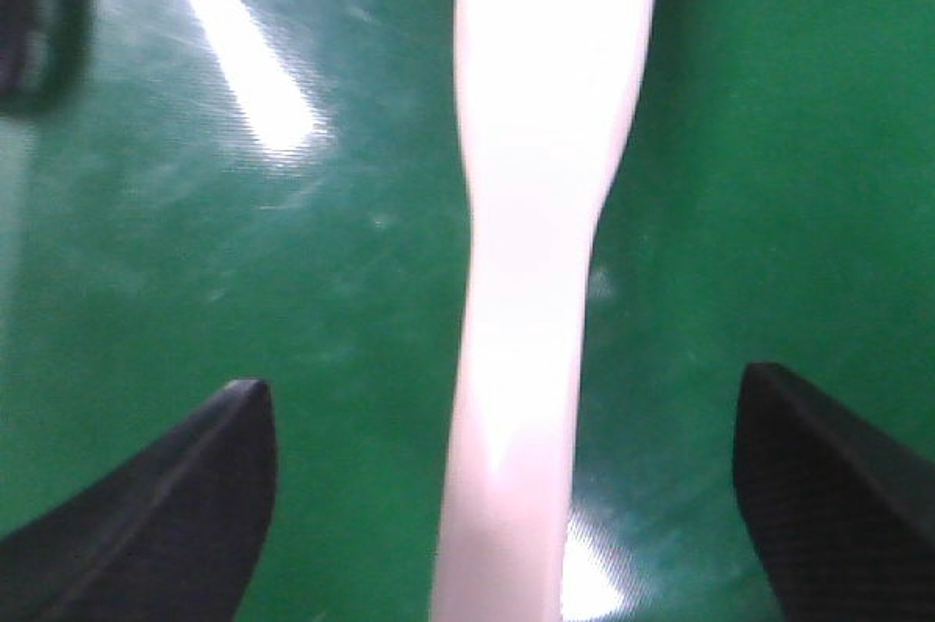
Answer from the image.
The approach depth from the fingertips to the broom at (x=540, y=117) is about 42 millimeters.
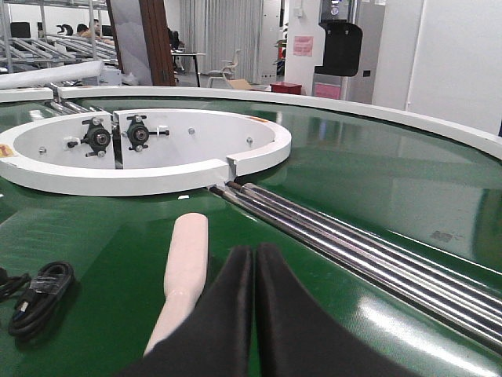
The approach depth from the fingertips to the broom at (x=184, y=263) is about 200 millimeters.
